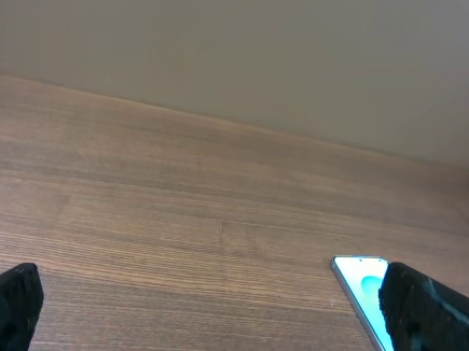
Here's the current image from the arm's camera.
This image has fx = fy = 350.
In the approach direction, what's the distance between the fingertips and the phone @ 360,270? About 205 millimeters
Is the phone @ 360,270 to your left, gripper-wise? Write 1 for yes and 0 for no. 0
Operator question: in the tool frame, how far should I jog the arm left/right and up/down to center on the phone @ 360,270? 153 millimeters to the right / 194 millimeters down
